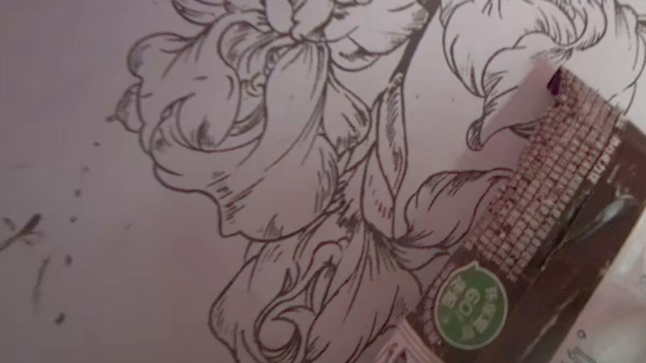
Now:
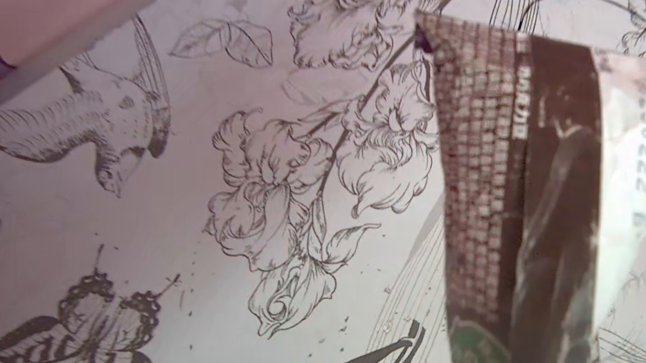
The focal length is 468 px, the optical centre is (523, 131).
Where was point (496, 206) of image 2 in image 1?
moved
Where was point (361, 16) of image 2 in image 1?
out of view
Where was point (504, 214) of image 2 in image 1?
moved
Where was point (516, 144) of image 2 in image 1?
moved
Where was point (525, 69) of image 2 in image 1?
moved
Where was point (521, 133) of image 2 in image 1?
moved
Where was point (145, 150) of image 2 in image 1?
out of view
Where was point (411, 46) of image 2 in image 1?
out of view
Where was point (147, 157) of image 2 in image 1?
out of view
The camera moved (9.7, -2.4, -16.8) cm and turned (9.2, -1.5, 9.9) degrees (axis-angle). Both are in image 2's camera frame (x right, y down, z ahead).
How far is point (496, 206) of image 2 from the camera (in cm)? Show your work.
Same point in image 1: it moved, so can't triangulate
Depth: about 7.5 cm
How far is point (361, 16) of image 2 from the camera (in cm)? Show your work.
Same point in image 1: out of view, so can't triangulate
Depth: about 33.4 cm
